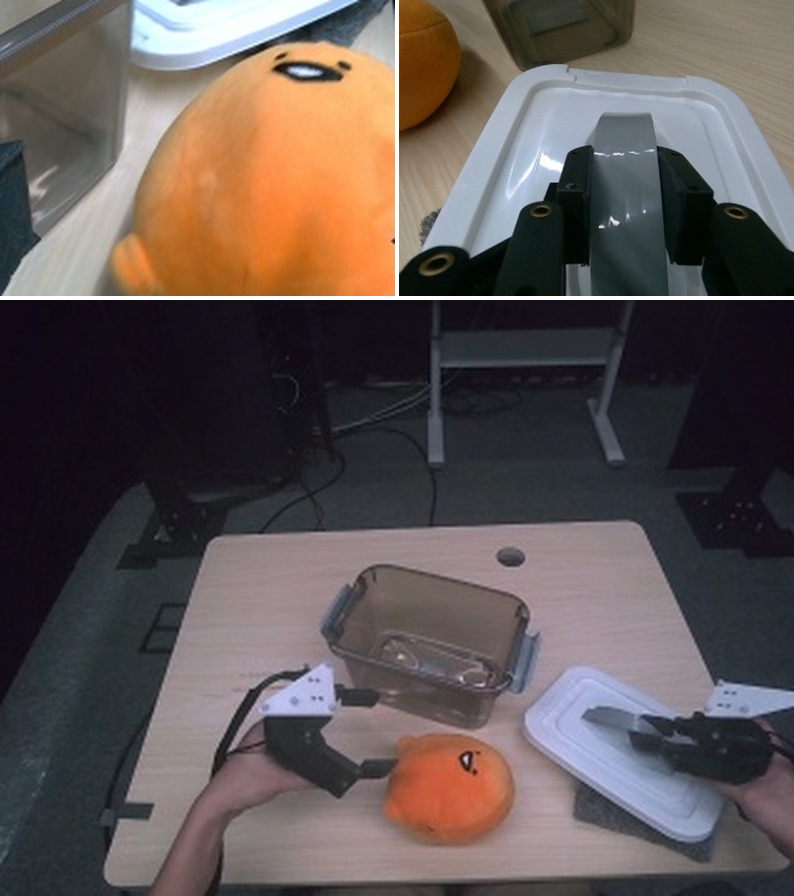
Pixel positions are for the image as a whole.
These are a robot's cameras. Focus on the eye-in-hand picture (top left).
Q: Estimate, in the real 3D scene, the distance from the spot at pixel (145, 45) to the plush toy near (284, 196). Report lengths in inches. No need to be exact. Just the number.
A: 7
Q: Say the depth of the plush toy near (284, 196). Report lengths in inches. No need to be exact. Just the number.
A: 6
Q: How far is the spot at pixel (311, 126) located from the spot at pixel (291, 268)? Report lengths in inches. No need to be exact. Just the number.
A: 2
Q: The spot at pixel (208, 15) nearer to the lens than the spot at pixel (311, 126)?
A: no
